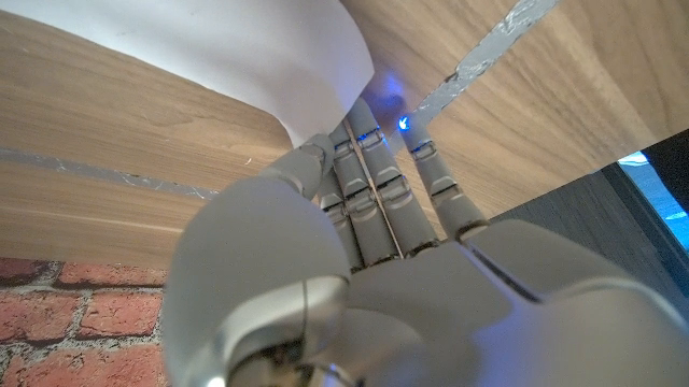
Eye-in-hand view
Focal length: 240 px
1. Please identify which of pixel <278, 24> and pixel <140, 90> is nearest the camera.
pixel <278, 24>
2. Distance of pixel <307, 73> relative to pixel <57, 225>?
about 33.5 centimetres
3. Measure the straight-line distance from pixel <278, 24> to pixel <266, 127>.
about 6.8 centimetres
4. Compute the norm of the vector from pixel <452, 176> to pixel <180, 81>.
about 16.1 centimetres
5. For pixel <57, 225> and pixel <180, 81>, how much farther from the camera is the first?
about 12.4 centimetres
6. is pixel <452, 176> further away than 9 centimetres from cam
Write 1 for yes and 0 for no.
1
